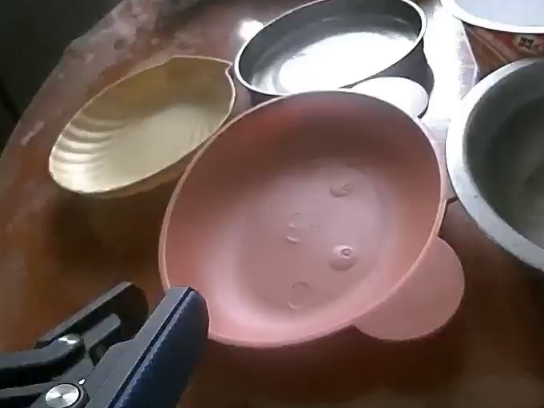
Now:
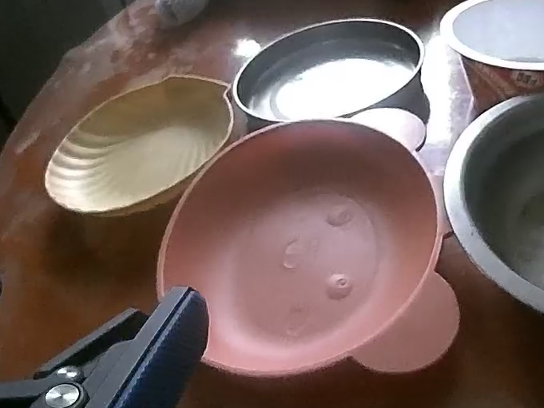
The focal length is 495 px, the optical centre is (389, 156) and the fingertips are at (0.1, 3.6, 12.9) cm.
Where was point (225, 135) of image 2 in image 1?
[227, 111]
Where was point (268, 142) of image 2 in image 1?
[270, 116]
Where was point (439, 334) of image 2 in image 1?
[444, 300]
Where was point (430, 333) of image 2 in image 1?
[435, 299]
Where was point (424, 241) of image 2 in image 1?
[428, 208]
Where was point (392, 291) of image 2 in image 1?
[397, 261]
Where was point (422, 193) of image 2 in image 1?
[425, 161]
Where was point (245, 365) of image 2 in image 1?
[249, 338]
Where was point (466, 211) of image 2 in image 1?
[469, 176]
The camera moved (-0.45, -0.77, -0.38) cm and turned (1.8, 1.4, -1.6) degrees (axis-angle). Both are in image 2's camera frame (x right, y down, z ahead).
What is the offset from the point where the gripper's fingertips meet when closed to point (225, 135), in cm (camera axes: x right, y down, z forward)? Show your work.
Same point in image 1: (227, 111)
Lens distortion: too large to triangulate
Depth by eye ≈ 31.8 cm
Right of the camera ≈ -11.0 cm
Down from the camera ≈ -1.5 cm
From the fingertips = (right, down, depth) - fingertips = (-11.0, -1.5, 31.8) - (0.1, 3.6, 12.9) = (-11.1, -5.1, 18.9) cm
Between the fingers? no
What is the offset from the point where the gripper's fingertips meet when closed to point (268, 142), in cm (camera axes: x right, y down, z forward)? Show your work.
Same point in image 1: (270, 116)
Lens distortion: small
Corrected for the turn = (270, 116) rotated by (-1.8, -1.4, 1.6) degrees = (258, 128)
Shift in y = 128 - 142 = -14 px
Pixels from centre = 128 - 156 = -28 px
Depth = (focal length × move down - pixels from centre × move ahead) / shift = (495 × (-0.77) - (-28) × (-0.38)) / (-14) = (-381.15 - 10.64) / (-14) = -391.79 / (-14) = 28.0 cm
Right of the camera ≈ -7.0 cm
Down from the camera ≈ -0.8 cm
From the fingertips = (right, down, depth) - fingertips = (-7.0, -0.8, 28.0) - (0.1, 3.6, 12.9) = (-7.1, -4.4, 15.1) cm
Between the fingers? no
